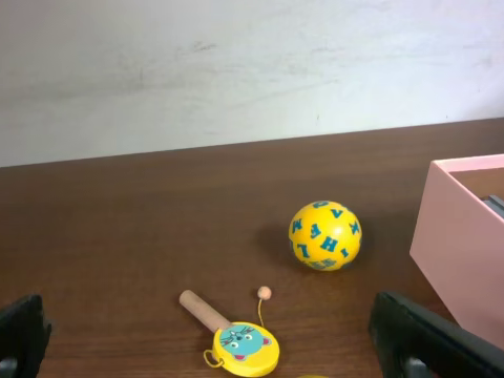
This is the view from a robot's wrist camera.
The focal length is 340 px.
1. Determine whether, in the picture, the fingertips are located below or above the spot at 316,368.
above
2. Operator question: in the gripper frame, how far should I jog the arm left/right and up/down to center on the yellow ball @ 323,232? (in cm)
right: 10.2 centimetres / down: 10.1 centimetres
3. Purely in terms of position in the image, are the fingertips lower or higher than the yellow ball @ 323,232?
lower
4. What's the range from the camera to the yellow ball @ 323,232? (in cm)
roughly 31.4 centimetres
